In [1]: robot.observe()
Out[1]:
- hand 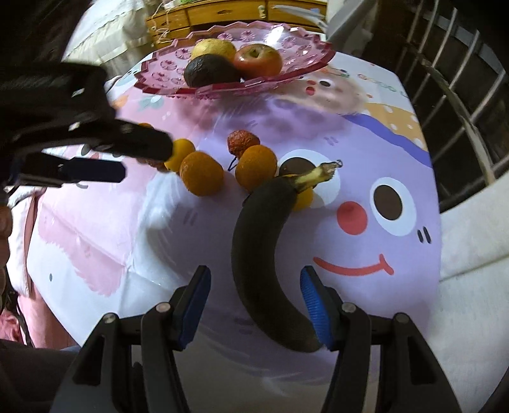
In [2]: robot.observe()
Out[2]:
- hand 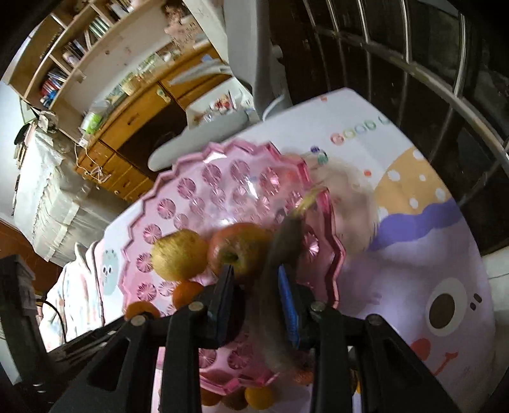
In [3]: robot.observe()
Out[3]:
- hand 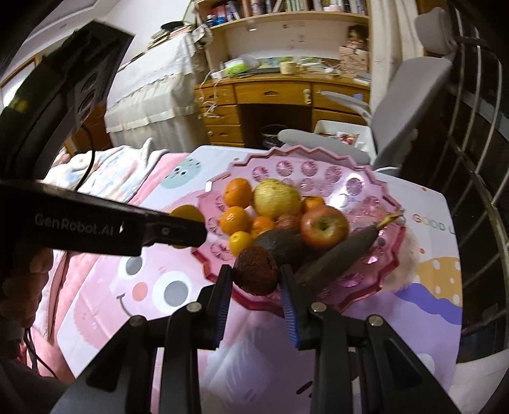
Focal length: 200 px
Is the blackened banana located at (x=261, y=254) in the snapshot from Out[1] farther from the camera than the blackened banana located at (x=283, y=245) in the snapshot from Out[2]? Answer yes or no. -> no
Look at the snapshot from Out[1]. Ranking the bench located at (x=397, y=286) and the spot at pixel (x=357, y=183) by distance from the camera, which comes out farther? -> the spot at pixel (x=357, y=183)
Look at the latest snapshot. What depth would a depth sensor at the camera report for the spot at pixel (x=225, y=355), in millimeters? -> 189 mm
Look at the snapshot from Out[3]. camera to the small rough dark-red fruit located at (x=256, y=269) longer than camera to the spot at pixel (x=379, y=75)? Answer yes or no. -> no
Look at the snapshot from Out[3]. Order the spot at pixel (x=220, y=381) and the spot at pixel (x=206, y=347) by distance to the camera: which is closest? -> the spot at pixel (x=206, y=347)
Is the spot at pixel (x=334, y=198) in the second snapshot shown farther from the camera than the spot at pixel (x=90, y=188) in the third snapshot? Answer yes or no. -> no
